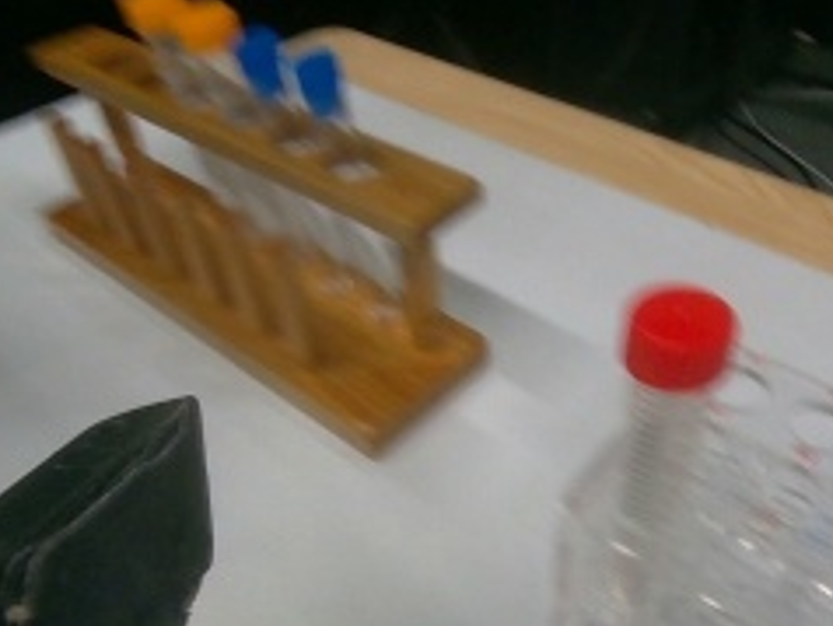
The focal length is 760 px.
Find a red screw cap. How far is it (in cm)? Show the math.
Location: (680, 330)
Edges: (628, 339), (733, 339)
Size in pixels = 733 - 628 = 105 px
Physical size ≈ 1.9 cm
Depth = focal length * physical size / size in pixels = 760 * 1.9 / 105 = 13.8 cm
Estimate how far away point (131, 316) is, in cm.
35.0
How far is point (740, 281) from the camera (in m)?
0.351
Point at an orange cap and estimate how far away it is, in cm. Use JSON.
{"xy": [145, 19], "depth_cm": 28.1}
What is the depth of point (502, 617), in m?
0.238
